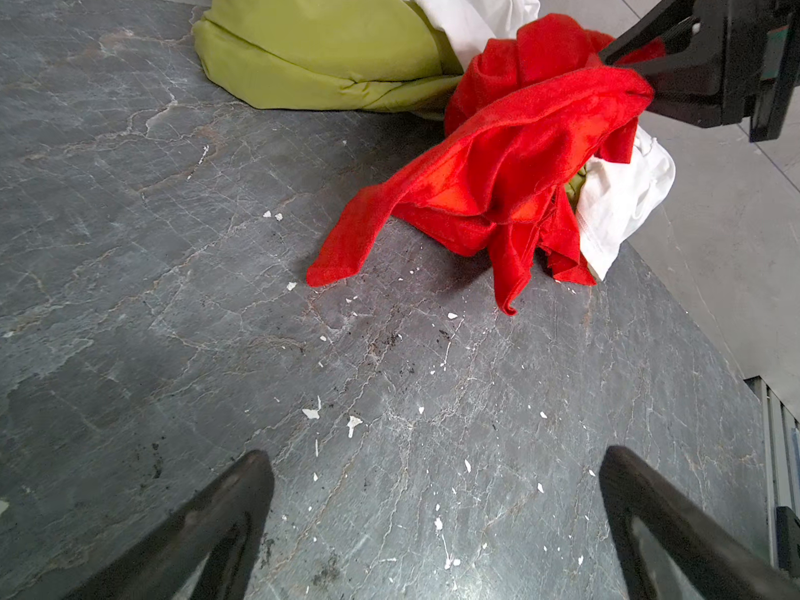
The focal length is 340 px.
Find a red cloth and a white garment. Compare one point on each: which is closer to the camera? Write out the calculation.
Red cloth: pixel (541, 109), depth ≈ 17.5 cm
White garment: pixel (622, 191), depth ≈ 35.5 cm
Compare the depths: 17.5 < 35.5
Answer: red cloth
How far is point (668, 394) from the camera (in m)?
0.374
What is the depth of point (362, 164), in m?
0.307
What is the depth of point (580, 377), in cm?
31.4
